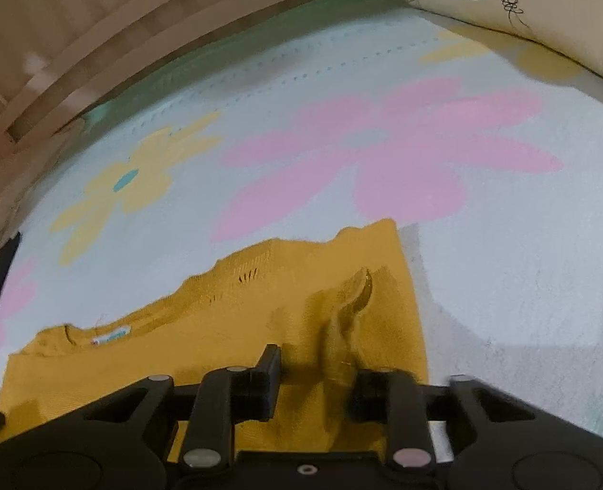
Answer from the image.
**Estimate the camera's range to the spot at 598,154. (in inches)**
6.9 in

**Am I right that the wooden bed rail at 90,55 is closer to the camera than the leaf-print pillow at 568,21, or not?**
No

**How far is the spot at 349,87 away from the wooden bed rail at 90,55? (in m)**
0.866 m

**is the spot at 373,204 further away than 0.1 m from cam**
Yes

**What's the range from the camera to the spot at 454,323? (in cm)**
15.0 cm

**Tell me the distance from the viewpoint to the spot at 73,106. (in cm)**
85.3 cm

